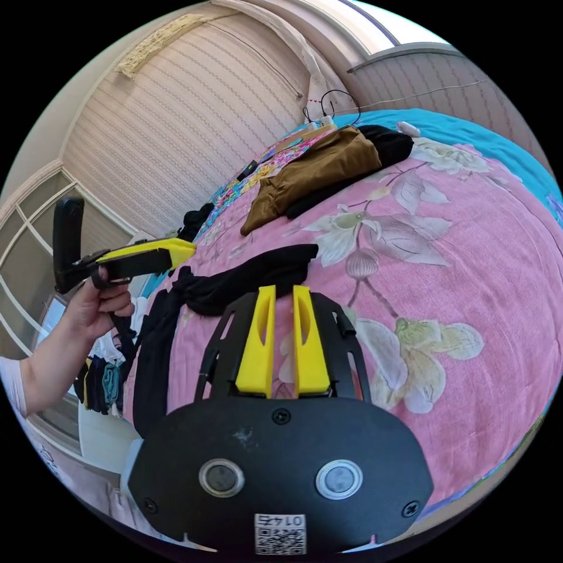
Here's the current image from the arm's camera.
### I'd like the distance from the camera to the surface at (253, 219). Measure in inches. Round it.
About 13 in.

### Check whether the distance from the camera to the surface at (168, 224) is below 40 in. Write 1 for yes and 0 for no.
0

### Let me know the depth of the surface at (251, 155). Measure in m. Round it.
Its depth is about 1.25 m.

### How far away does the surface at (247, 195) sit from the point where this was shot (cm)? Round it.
53 cm or so.

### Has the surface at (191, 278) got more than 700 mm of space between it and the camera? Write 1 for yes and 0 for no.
0

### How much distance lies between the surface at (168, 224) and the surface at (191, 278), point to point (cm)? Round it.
Looks like 181 cm.

